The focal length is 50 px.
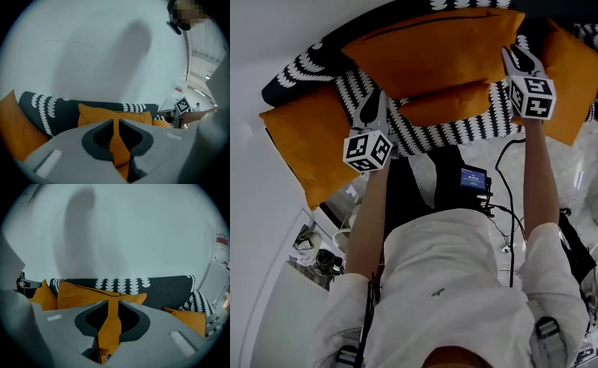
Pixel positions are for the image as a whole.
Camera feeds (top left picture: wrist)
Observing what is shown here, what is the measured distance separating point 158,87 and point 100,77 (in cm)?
70.5

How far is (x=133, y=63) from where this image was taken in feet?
1.075

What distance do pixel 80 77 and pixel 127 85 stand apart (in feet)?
0.967

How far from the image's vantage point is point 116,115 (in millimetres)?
276

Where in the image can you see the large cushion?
(97, 113)

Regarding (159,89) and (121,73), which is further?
(159,89)

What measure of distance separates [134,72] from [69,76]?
402mm

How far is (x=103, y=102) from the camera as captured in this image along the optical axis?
350 mm

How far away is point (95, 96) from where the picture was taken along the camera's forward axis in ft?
1.048

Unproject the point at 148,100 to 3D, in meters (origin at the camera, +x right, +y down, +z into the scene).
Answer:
(0.418, 0.106, 0.612)

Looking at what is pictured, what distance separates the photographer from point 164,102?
98.8 centimetres

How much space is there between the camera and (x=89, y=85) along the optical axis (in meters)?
0.279

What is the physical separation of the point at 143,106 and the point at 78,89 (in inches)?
23.76

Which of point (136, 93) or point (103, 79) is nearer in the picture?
point (103, 79)

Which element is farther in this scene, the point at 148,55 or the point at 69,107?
the point at 148,55

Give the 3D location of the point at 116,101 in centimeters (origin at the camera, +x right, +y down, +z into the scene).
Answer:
(1.0, 6.9, 40.1)

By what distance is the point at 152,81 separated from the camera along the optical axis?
1.618ft

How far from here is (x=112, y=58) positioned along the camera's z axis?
26.7 cm
